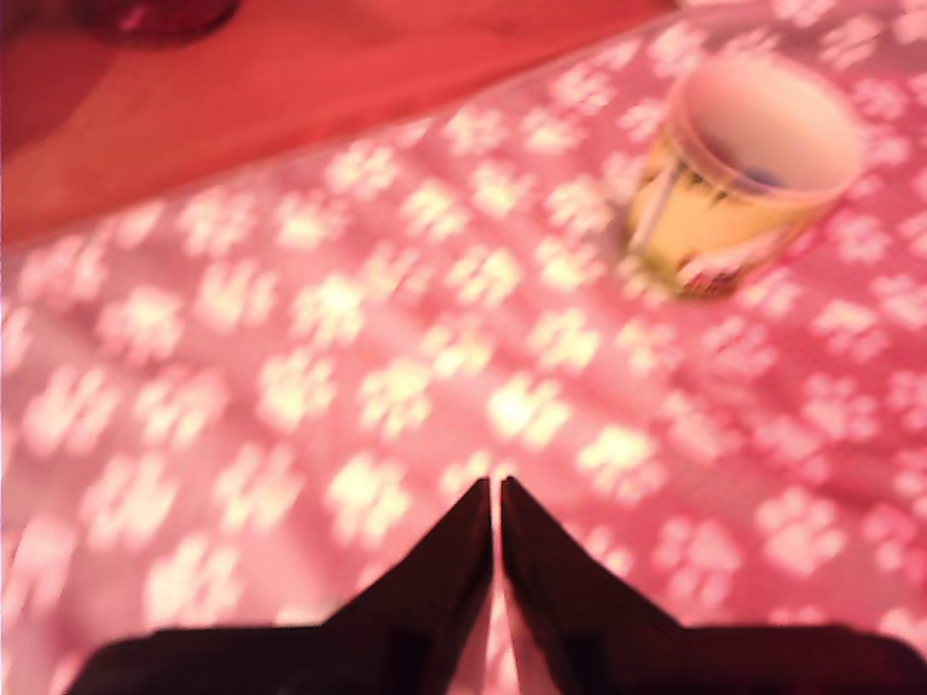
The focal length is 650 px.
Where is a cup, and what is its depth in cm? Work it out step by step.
Pixel: (710, 233)
Edges: (669, 110), (797, 238)
Apparent size = √((797 - 669)² + (238 - 110)²) = 181 px
Actual size ≈ 7.6 cm
Distance from the camera = focal length × actual size / apparent size = 650 × 7.6 / 181 = 27.3 cm
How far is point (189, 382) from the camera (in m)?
0.271
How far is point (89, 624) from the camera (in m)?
0.225
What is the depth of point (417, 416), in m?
0.274
